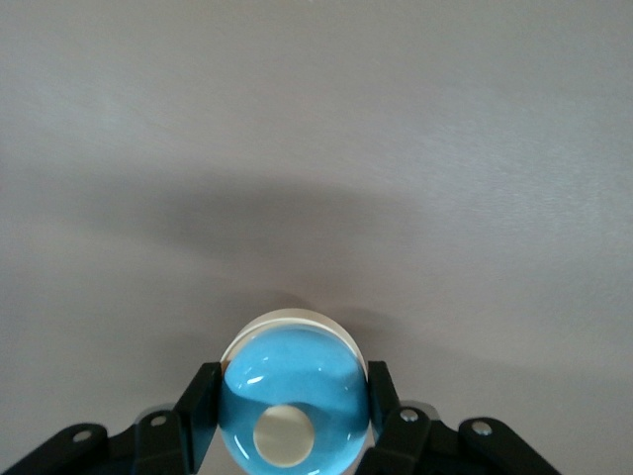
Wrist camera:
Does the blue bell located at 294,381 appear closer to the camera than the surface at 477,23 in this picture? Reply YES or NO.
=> YES
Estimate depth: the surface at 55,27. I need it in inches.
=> 7.6
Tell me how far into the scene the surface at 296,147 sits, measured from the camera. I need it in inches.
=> 7.5
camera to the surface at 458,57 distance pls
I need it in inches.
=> 6.9
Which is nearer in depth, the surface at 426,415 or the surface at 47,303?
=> surface at 426,415
